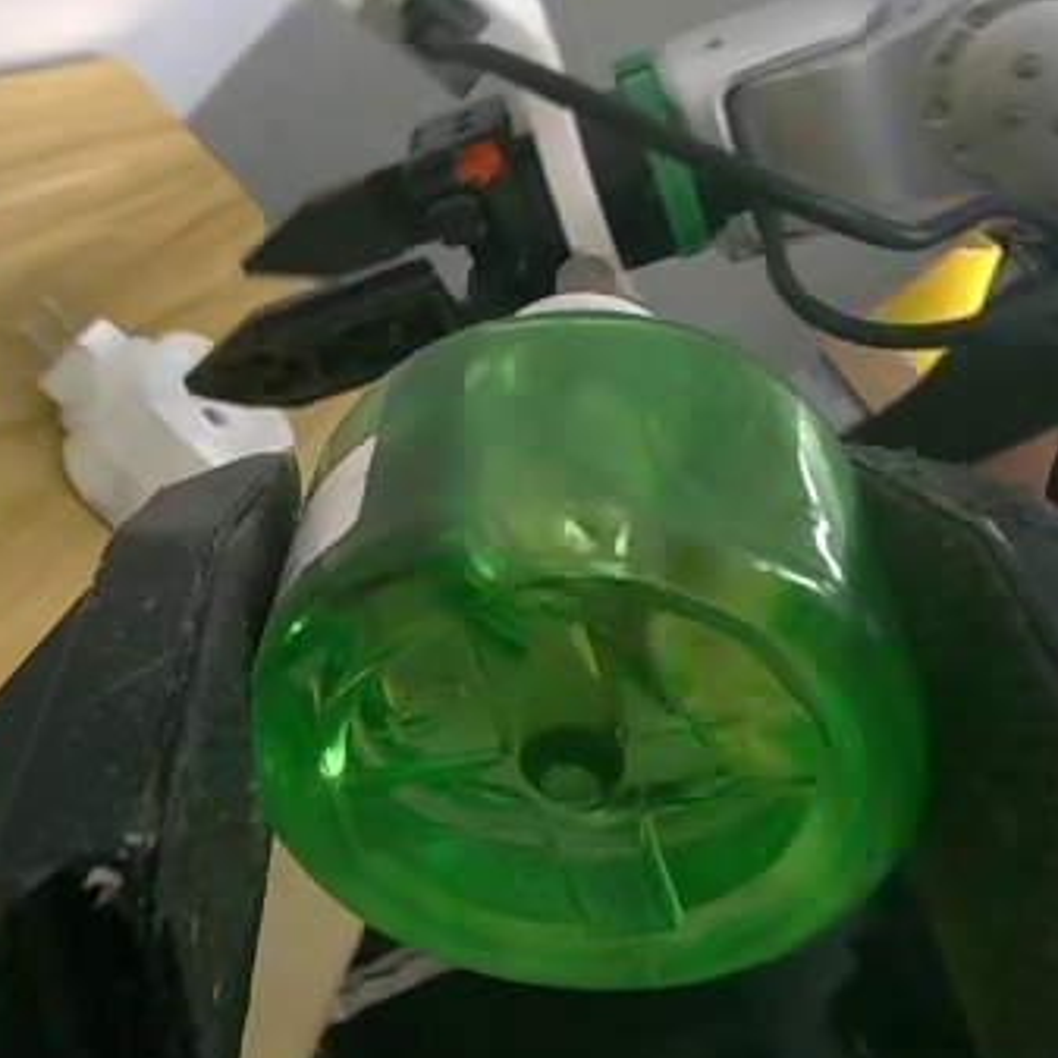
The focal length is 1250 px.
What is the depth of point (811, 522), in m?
0.079
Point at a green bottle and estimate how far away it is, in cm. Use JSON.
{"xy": [579, 645], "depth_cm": 7.5}
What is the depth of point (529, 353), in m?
0.091
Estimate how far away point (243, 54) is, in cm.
72.6
